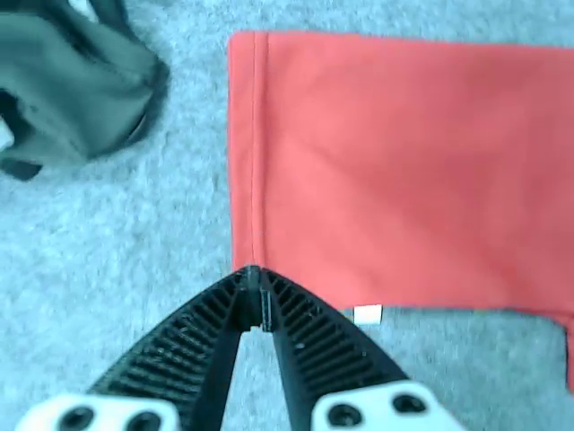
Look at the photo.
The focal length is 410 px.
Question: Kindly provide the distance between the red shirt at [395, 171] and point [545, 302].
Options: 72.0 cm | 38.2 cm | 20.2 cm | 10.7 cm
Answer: 10.7 cm

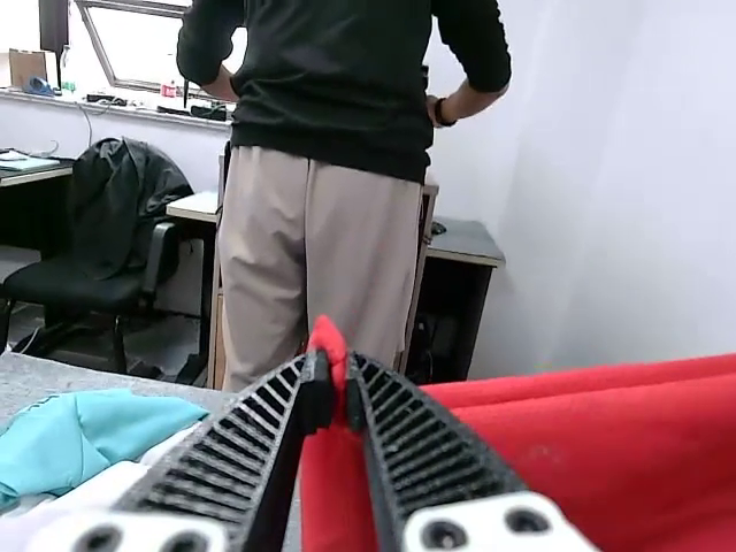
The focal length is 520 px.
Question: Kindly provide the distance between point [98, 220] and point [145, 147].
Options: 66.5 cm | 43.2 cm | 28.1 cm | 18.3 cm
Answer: 28.1 cm

